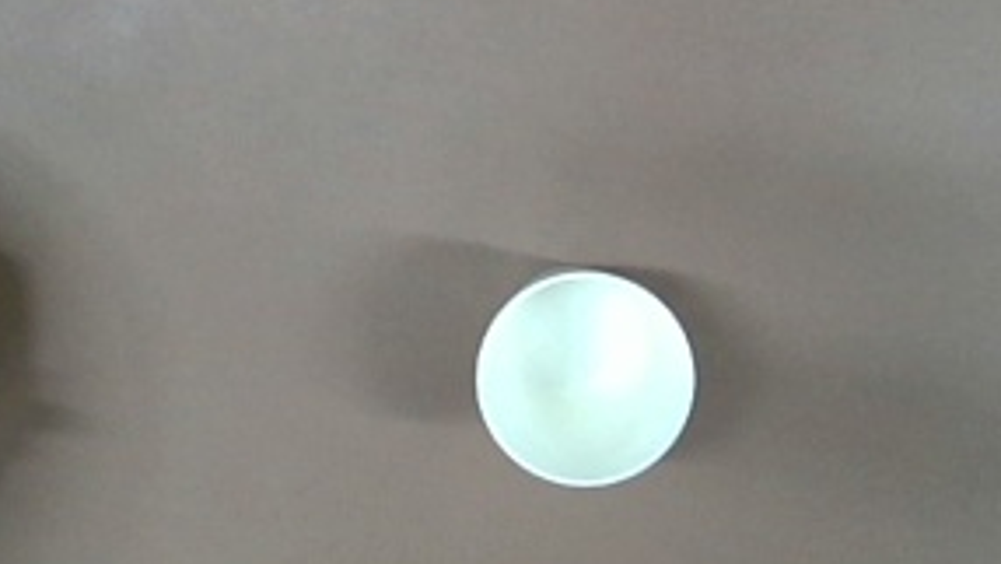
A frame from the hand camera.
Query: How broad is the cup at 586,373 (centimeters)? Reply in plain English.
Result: The span of the cup at 586,373 from edge to edge is 7.7 centimeters.
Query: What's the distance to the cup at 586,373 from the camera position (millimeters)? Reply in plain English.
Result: The cup at 586,373 has a depth from the camera of 494 millimeters.
